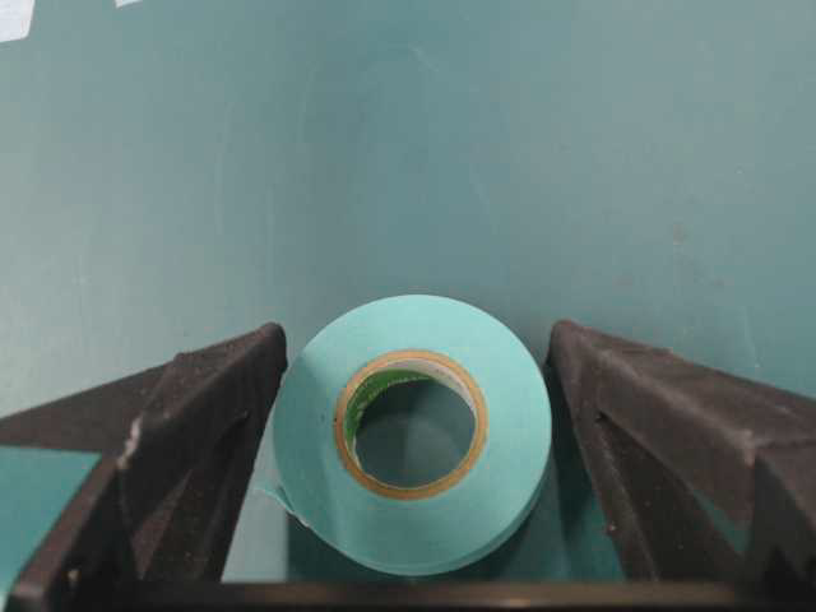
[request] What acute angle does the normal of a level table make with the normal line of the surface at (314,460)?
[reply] approx. 14 deg
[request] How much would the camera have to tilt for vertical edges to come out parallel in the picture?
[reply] approx. 65 deg
